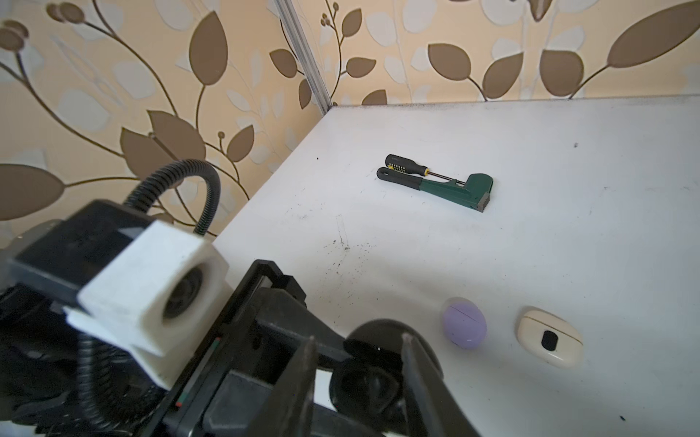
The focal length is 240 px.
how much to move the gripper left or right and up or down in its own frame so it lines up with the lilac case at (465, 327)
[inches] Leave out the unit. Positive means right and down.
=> 5.3, 6.4
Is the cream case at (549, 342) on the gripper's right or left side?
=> right
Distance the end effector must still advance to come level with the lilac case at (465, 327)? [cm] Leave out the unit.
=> 15.0
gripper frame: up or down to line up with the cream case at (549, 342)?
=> down
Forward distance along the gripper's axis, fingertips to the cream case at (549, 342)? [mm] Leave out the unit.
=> 110
